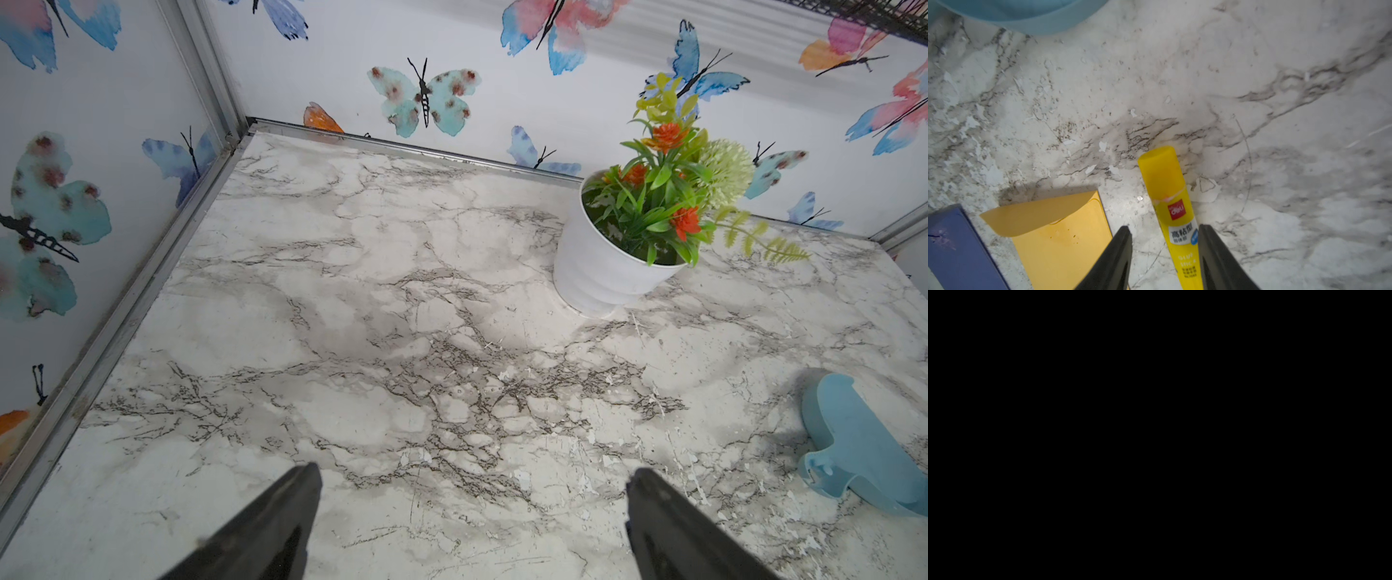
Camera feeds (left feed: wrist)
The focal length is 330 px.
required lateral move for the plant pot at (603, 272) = Right
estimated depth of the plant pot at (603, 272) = 31.6cm
